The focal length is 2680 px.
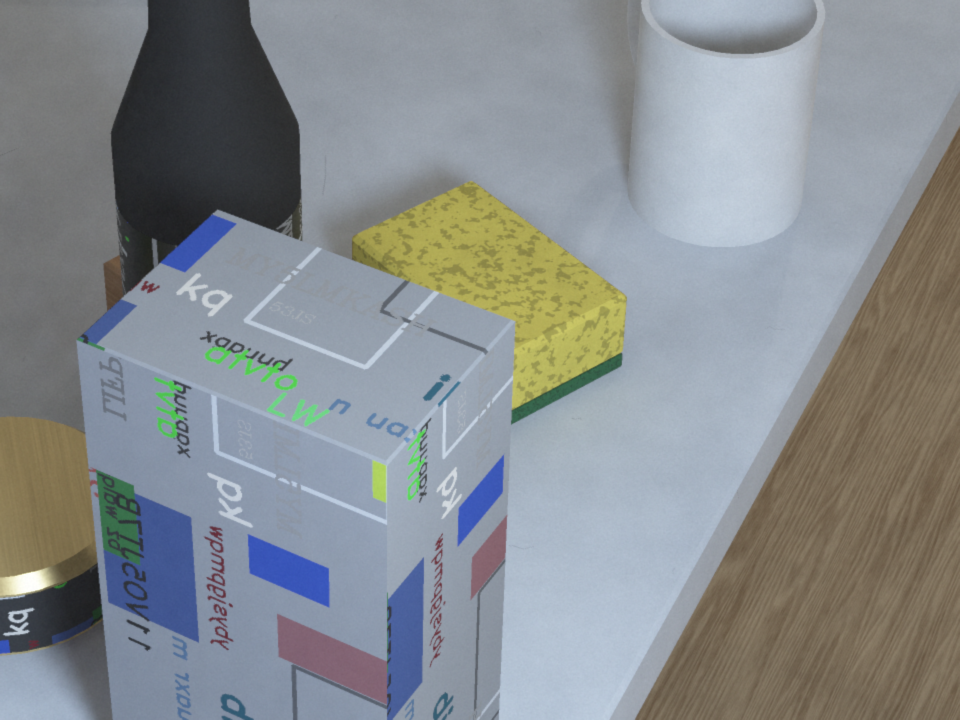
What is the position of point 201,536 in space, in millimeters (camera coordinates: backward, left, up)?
(-745, 77, -49)

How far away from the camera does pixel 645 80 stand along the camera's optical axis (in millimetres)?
1017

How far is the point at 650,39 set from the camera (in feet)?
3.29

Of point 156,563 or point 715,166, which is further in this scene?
point 715,166

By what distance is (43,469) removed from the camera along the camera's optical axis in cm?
88.4

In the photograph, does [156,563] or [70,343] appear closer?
[156,563]

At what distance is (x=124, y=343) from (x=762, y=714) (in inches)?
50.66

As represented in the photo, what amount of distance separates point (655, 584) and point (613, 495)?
0.148 feet

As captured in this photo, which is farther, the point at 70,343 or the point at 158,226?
the point at 70,343

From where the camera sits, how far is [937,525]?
2.10 metres

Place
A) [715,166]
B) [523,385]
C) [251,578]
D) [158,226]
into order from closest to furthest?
1. [251,578]
2. [158,226]
3. [523,385]
4. [715,166]

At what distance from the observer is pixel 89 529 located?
86.3 cm

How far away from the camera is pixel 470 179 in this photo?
1071 millimetres

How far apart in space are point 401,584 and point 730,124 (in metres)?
0.34

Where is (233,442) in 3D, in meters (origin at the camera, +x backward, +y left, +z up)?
(-0.714, 0.066, -0.022)

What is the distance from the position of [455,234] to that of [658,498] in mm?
131

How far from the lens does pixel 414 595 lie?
736mm

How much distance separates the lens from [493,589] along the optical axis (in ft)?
2.60

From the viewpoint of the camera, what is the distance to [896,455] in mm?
2162

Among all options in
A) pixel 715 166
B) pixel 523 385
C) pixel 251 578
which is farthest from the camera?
pixel 715 166

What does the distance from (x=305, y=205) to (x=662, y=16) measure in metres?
0.16

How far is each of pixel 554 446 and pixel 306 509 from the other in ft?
0.81

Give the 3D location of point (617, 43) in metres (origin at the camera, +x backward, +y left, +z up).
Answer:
(-1.148, -0.059, 0.135)
